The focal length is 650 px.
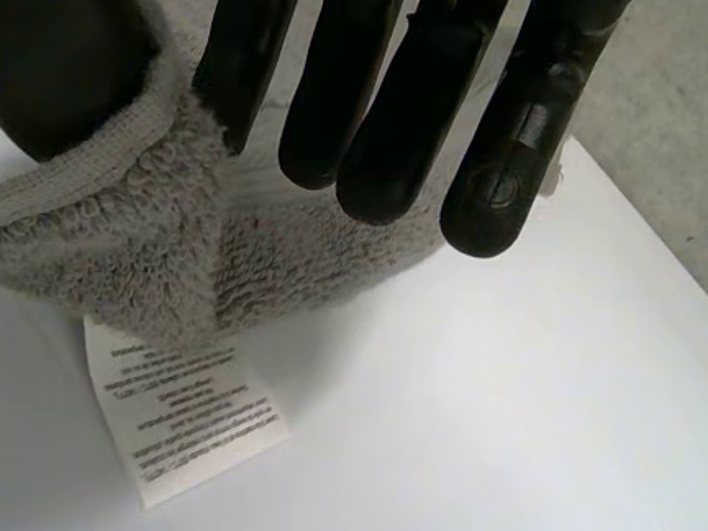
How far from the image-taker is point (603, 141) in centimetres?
58.7

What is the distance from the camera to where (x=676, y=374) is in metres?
0.435

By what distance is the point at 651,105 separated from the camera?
0.563 metres

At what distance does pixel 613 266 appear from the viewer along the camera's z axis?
472 mm

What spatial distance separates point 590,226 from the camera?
48.8 centimetres

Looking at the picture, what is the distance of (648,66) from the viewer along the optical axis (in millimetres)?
555

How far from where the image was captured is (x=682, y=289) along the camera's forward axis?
21.57 inches

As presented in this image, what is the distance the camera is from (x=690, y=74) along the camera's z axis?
0.544 meters

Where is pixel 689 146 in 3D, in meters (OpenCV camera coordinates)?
(0.276, -0.099, 0.560)

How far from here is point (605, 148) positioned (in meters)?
0.588
